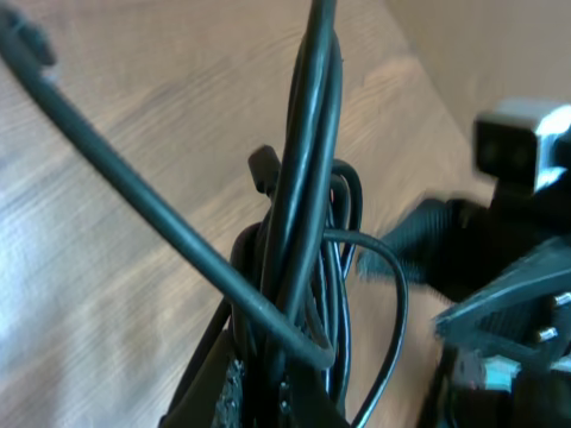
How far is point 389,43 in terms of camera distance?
2.453 feet

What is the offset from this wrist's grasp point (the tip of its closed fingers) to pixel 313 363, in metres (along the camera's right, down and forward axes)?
(0.011, -0.005, -0.019)

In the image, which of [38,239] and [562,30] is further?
[562,30]

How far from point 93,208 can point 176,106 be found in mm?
139

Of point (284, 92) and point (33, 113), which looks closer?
point (33, 113)

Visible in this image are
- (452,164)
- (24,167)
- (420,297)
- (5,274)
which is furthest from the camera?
(452,164)

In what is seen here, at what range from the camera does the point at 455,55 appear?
2.567ft

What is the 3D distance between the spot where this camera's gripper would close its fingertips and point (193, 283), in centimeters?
25.7

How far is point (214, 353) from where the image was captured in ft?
0.26

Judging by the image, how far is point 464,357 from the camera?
0.54 meters

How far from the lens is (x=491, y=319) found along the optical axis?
0.625 ft

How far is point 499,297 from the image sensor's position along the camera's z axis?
180 mm

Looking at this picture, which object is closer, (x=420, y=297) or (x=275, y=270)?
(x=275, y=270)

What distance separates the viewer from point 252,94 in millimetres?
460

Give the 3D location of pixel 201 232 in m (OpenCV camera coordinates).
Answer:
(-0.079, 0.017, 0.359)

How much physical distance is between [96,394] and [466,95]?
2.727 feet

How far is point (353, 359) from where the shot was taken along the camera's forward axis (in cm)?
43.9

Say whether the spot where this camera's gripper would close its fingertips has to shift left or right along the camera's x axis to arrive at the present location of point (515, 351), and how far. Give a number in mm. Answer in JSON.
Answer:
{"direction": "right", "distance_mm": 120}

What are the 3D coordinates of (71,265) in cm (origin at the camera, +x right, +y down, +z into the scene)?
(-15.9, 3.9, 27.9)

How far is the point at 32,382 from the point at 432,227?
280 mm

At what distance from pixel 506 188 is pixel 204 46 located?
0.34 m

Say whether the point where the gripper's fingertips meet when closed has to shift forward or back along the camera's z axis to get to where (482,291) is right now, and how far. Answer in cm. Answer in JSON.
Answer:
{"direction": "forward", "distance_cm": 8.7}

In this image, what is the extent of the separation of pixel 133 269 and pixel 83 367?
80 millimetres

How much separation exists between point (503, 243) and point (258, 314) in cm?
21.0

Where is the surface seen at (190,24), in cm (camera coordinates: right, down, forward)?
(-10.6, -21.4, 42.8)

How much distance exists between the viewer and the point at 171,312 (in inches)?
12.57

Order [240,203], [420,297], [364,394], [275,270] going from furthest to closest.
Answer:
[420,297], [364,394], [240,203], [275,270]
